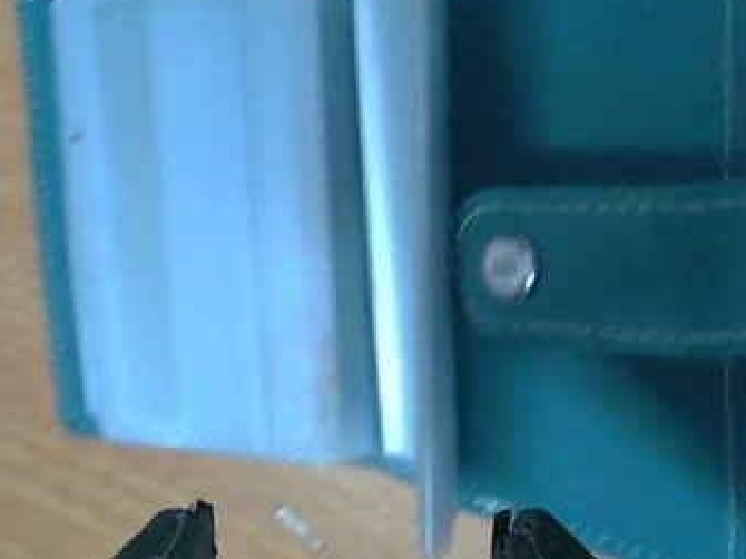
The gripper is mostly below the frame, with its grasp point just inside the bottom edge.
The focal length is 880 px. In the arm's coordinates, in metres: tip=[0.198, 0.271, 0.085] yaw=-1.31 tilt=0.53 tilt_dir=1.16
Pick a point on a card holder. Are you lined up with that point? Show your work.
Card holder: pixel (528, 297)
Spot straight below the gripper: (486, 416)
Error right in the image: about 0.010 m
Error up in the image: about 0.023 m
Image right, in the arm's axes = (cos(yaw), sin(yaw)) = (cos(-1.31), sin(-1.31)) = (0.258, -0.966)
Image up, in the arm's axes = (-sin(yaw), cos(yaw)) = (0.966, 0.258)
Move = error right * image right + error up * image up = 0.010 * (0.258, -0.966) + 0.023 * (0.966, 0.258) = (0.025, -0.004) m
New position = tip + move = (0.198, 0.271) + (0.025, -0.004) = (0.223, 0.267) m
Distance to move = sqrt(0.025^2 + (-0.004)^2) = 0.025 m
Lined up (within 0.02 m)? 0.025 >= 0.02, so no
